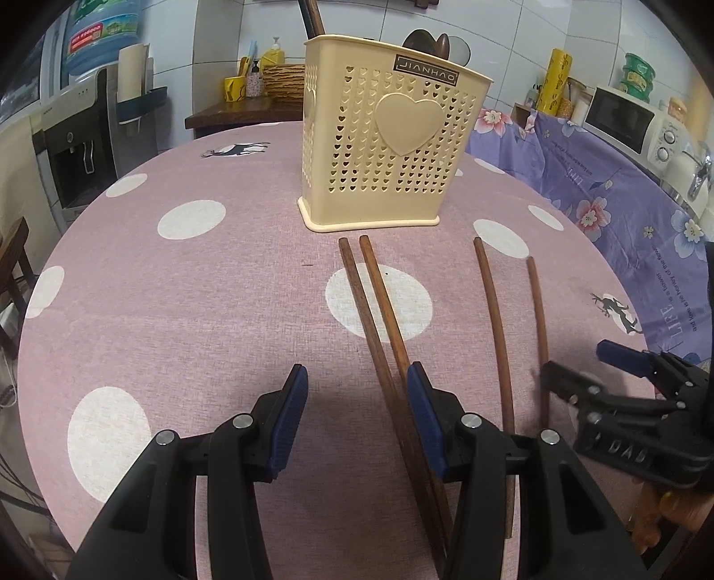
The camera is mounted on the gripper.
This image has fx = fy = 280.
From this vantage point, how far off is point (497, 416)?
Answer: 13.1 centimeters
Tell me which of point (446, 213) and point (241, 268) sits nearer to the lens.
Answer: Point (241, 268)
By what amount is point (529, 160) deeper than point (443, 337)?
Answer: 53.6 centimeters
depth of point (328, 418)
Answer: 12.2 centimeters
